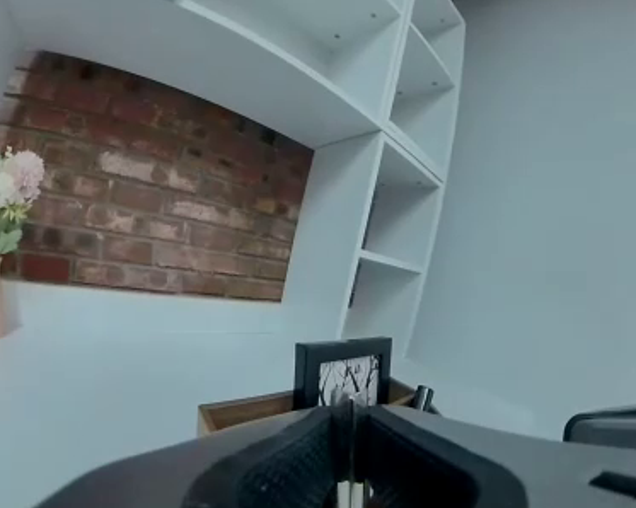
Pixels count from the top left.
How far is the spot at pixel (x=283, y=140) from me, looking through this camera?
Depth: 70.2 cm.

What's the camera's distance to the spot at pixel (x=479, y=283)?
The depth is 57.7 cm.

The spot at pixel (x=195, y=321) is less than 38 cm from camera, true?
Nope

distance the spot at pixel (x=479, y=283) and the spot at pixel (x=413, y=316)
It comes to 19.8 cm.

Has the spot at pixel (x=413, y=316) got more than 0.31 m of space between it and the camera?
Yep

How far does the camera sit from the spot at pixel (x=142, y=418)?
It's about 24.5 cm away.

